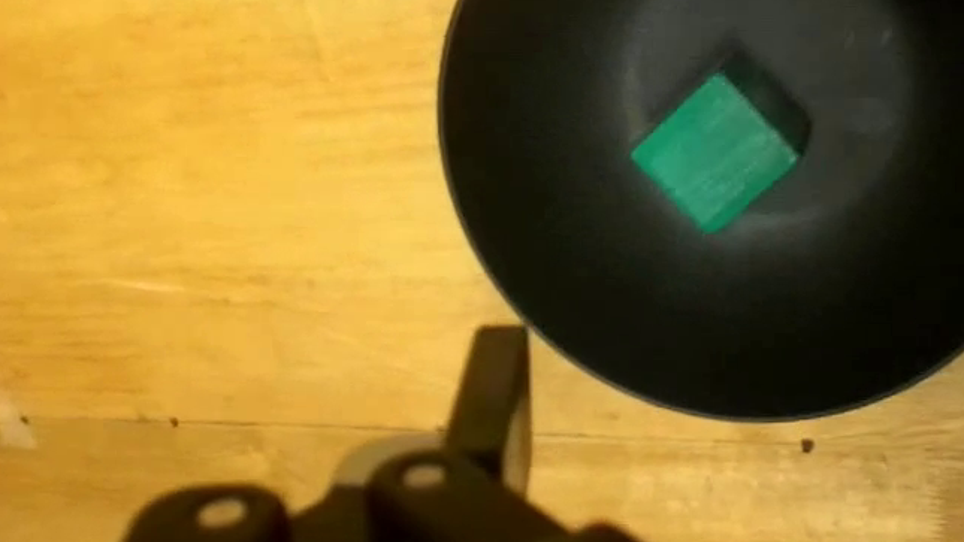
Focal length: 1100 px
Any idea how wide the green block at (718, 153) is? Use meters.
Just about 0.049 m.
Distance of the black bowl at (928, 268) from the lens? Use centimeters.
I'd estimate 33.9 cm.
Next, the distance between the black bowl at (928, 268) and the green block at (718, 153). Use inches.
The distance is about 2.9 in.
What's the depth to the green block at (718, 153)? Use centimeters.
It's about 34.3 cm away.
